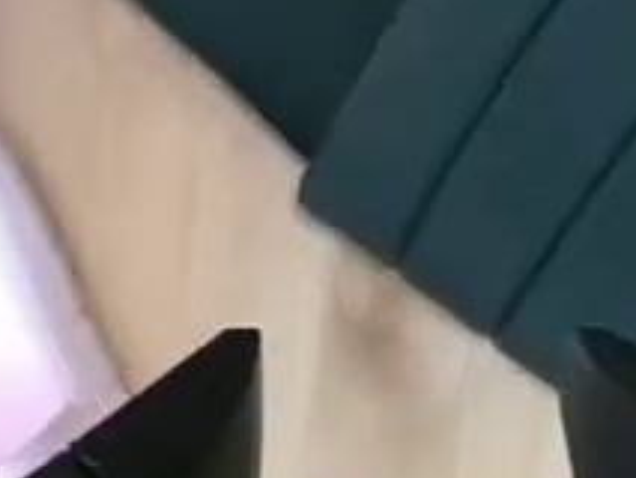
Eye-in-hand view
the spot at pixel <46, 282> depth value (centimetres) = 30
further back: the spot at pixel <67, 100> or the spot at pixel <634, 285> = spot at pixel <67, 100>
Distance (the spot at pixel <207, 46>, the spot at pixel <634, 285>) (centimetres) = 13
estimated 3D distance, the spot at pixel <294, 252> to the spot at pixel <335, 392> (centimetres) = 4
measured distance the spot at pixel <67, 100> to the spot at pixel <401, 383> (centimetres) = 14
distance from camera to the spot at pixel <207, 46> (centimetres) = 25
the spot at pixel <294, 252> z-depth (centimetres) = 28
